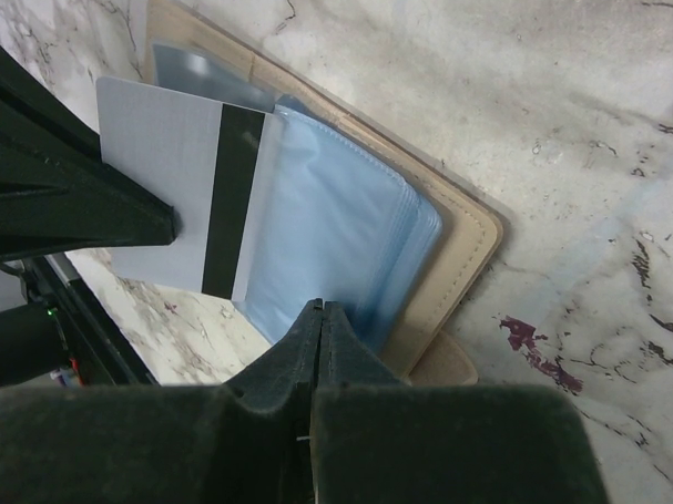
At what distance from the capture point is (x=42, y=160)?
0.13 meters

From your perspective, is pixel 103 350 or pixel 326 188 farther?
pixel 103 350

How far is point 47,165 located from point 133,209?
0.03 metres

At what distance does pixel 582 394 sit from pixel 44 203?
0.17 m

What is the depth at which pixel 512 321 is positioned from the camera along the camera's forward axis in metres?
0.12

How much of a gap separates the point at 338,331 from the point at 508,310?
4.7cm

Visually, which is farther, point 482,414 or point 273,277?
point 273,277

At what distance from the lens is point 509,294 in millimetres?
115

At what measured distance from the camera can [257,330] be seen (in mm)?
186

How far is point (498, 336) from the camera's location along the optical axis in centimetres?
12.1

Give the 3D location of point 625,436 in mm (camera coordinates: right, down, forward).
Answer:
(72, 46, 105)

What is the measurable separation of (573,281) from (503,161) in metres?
0.03

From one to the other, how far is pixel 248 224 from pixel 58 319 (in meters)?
0.30

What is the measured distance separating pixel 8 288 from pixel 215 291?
0.36m

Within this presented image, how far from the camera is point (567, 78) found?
0.09m

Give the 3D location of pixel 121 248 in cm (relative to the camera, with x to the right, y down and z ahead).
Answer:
(-8.1, -0.1, 16.5)

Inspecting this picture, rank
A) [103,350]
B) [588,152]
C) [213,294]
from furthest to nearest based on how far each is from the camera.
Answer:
[103,350] → [213,294] → [588,152]

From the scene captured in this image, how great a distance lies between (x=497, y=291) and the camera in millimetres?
117

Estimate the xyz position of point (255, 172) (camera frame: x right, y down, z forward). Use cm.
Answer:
(-2.7, -2.7, 14.9)

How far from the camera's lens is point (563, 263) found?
10.4 centimetres

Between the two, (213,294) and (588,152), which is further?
(213,294)

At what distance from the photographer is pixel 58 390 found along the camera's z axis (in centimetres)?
3.4

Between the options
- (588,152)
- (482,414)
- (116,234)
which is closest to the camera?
(482,414)
